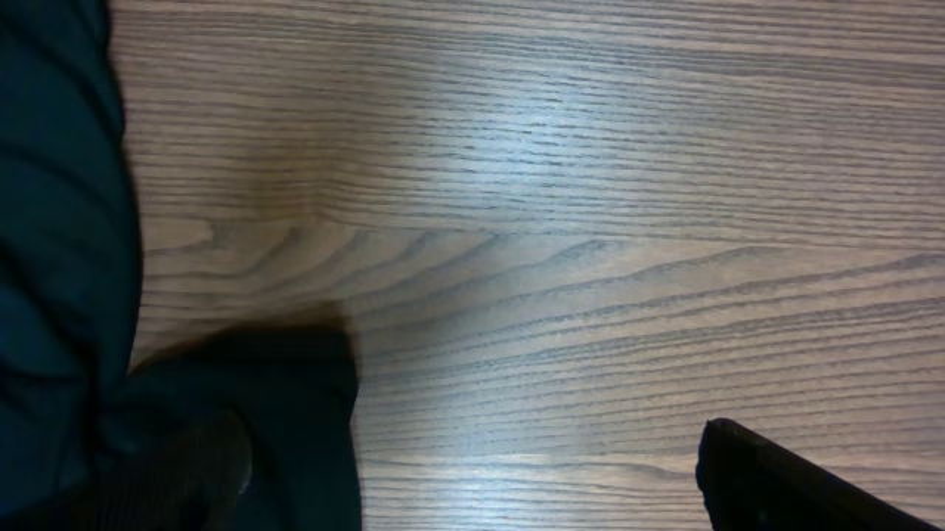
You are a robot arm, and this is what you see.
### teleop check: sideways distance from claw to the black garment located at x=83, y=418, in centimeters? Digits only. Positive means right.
-17.3

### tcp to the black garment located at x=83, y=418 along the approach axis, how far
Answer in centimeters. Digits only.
8.8

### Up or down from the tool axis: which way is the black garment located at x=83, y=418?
down

